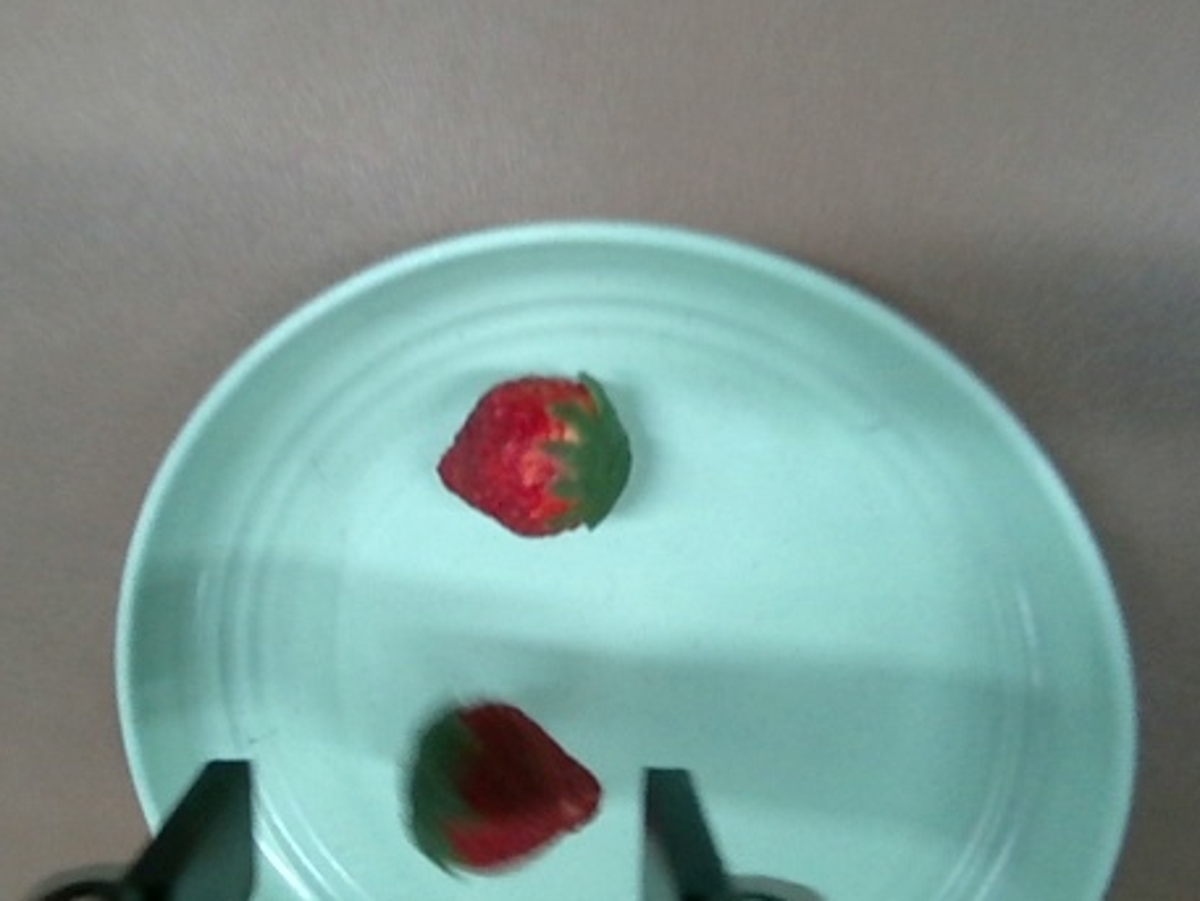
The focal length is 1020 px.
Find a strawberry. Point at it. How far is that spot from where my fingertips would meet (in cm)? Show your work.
Where the fingertips would meet: at (446, 850), depth ≈ 16.4 cm
Strawberry: at (539, 455), depth ≈ 18.7 cm
Ahead = object depth − fingertip depth = 18.7 − 16.4 = 2.3 cm
Right of the fingertips ≈ 1.6 cm
Down from the fingertips ≈ -6.4 cm
Total distance = √(ahead² + right² + down²) = √(2.3² + 1.6² + (-6.4)²) = 7.0 cm
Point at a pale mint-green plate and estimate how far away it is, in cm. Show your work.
Pixel: (836, 605)
Edge pixels: (129, 757), (1083, 525)
Apparent size = √((1083 − 129)² + (757 − 525)²) = 982 px
Real size ≈ 19.4 cm
Depth = focal length × real size / apparent size = 1020 × 19.4 / 982 = 20.2 cm
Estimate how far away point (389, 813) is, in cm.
23.5
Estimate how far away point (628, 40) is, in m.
0.195
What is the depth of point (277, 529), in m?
0.220
